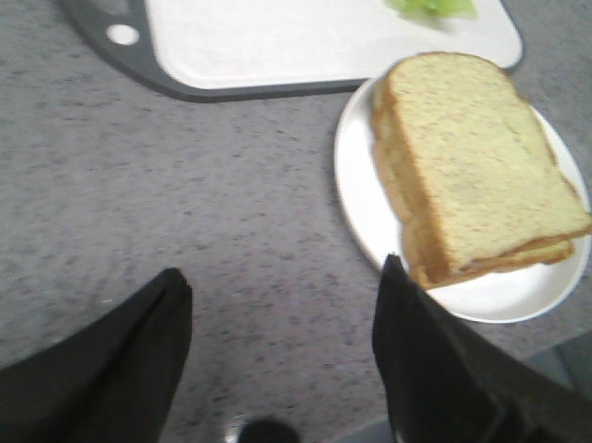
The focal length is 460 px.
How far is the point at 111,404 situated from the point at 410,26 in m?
0.35

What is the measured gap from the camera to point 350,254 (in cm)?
27.0

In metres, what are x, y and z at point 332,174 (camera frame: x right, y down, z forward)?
(0.023, -0.030, 0.287)

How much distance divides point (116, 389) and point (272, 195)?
195 mm

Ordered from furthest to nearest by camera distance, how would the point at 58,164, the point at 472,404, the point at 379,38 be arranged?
1. the point at 379,38
2. the point at 58,164
3. the point at 472,404

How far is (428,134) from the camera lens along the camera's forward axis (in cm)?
26.8

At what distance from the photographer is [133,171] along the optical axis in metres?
0.25

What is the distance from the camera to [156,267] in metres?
0.23

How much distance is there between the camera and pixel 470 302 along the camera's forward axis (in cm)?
27.4

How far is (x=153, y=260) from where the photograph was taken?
0.23 meters

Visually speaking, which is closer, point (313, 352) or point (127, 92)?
point (313, 352)

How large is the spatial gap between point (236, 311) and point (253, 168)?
84mm

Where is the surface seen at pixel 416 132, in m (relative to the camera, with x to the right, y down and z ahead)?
(0.070, -0.052, 0.267)

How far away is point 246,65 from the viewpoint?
29.2cm

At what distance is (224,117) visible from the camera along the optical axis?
279 millimetres

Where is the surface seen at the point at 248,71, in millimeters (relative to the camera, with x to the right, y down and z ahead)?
(-30, -96, 290)

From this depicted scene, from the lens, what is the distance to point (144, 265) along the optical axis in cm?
23.3

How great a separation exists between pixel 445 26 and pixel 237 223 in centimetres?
24.3

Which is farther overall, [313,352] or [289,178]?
[289,178]

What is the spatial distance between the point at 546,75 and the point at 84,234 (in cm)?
37.4

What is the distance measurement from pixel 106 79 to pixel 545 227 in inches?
10.53

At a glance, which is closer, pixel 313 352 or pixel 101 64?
pixel 313 352

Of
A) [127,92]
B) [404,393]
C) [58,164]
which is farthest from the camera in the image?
[127,92]
